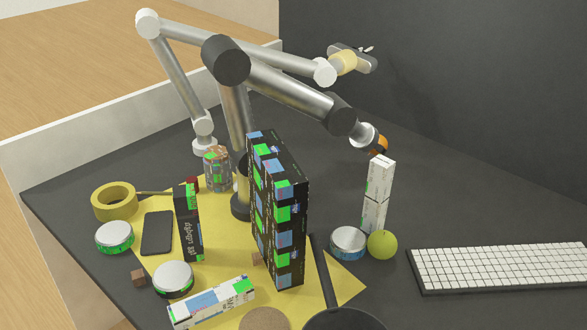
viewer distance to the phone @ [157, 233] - 107 cm
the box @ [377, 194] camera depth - 101 cm
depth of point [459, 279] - 97 cm
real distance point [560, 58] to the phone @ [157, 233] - 107 cm
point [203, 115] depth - 128 cm
